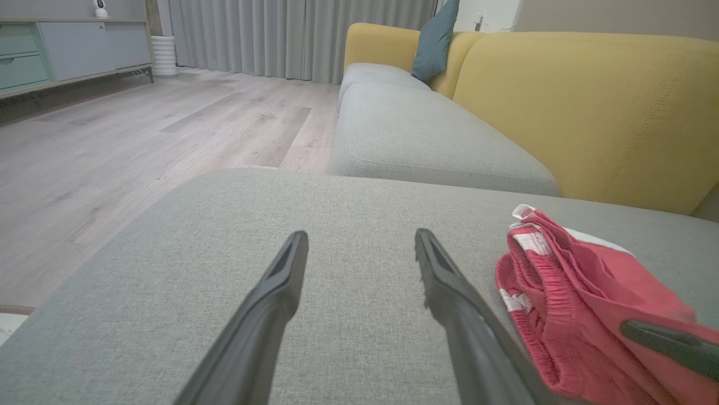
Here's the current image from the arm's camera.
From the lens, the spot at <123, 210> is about 87.8 cm away.
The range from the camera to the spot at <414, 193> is 41.9 cm.
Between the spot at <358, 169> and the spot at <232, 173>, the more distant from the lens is the spot at <358, 169>.
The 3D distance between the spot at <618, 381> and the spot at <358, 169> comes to 52.7 cm.
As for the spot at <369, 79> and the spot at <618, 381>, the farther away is the spot at <369, 79>.
